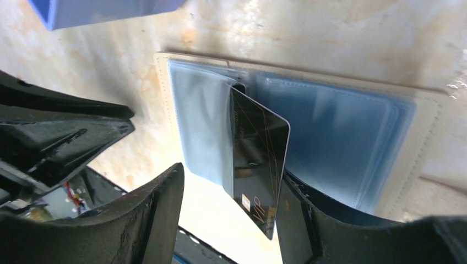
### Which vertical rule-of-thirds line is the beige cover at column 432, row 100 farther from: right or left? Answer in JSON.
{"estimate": "left"}

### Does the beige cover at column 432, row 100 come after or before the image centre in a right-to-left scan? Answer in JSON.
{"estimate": "before"}

